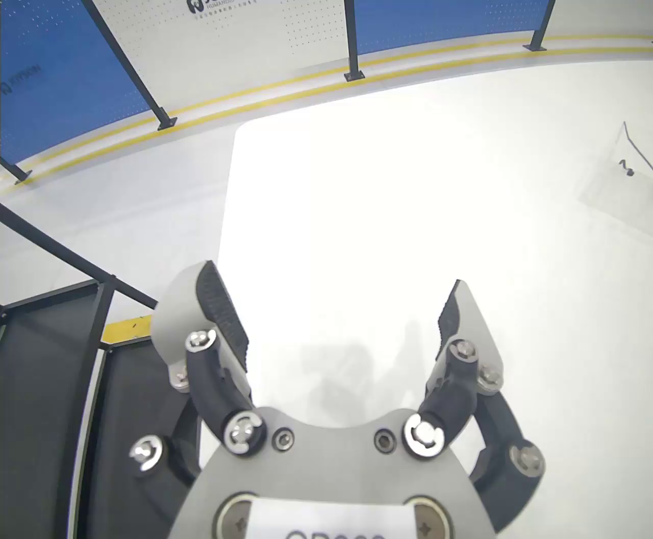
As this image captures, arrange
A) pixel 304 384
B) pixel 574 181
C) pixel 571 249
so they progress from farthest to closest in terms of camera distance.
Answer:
1. pixel 574 181
2. pixel 571 249
3. pixel 304 384

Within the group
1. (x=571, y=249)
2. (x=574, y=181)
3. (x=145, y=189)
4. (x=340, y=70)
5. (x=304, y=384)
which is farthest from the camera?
(x=340, y=70)

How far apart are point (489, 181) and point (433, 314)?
168 millimetres

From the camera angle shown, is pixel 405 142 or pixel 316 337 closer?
pixel 316 337

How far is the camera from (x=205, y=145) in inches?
52.24

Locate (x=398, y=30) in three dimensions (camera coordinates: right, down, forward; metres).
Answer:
(0.341, -1.240, 1.192)

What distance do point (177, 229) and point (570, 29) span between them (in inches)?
123.31

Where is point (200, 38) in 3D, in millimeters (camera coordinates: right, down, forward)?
(-649, -1135, 1113)

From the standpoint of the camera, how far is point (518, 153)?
0.268m

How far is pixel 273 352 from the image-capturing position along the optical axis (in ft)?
0.612

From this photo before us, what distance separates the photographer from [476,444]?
142mm

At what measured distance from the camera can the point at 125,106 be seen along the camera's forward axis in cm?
127.7

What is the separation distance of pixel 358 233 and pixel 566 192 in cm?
21.4

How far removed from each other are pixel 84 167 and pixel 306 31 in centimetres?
154.2

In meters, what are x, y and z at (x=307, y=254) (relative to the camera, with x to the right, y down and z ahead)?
(-0.022, -0.014, 0.231)

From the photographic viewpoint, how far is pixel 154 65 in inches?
45.69

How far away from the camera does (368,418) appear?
0.156 meters

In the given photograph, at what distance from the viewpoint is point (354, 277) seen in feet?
0.698

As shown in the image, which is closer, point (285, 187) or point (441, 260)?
point (441, 260)

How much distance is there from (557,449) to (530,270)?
128 mm

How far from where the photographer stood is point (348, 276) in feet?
0.703

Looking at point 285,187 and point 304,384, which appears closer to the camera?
point 304,384

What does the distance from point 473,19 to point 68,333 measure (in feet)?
6.791
